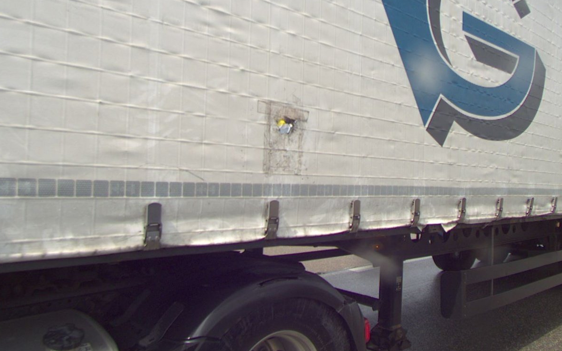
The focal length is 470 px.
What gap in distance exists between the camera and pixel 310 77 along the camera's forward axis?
2.07m

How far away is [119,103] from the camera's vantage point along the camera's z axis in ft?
4.88

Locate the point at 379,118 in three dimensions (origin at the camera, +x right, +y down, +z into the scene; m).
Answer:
(0.53, -0.30, 2.53)

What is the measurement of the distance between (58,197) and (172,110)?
49cm

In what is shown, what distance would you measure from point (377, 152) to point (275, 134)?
87 centimetres

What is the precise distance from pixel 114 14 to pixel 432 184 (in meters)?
1.94

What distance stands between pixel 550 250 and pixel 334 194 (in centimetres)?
524

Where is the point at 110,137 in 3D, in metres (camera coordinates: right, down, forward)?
(-0.53, -0.12, 1.47)

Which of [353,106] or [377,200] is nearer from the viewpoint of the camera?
[353,106]

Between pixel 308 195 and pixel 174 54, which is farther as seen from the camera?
pixel 308 195

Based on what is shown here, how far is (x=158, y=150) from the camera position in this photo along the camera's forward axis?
5.30 feet

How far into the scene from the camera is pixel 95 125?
1.46 meters

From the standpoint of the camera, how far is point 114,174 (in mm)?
1580

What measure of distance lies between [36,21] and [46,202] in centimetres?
50

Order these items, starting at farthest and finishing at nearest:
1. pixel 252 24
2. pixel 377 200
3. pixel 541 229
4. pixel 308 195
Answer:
pixel 541 229, pixel 377 200, pixel 308 195, pixel 252 24

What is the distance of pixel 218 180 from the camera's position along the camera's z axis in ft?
6.28

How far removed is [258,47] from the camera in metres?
1.77

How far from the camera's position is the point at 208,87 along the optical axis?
5.33 feet

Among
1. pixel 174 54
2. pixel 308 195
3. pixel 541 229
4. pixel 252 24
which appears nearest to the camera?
pixel 174 54

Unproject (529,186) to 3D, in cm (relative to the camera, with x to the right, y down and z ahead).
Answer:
(201, 8, 379)

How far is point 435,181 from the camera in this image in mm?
2745

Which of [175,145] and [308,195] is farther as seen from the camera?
[308,195]

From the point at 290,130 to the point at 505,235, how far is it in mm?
3636
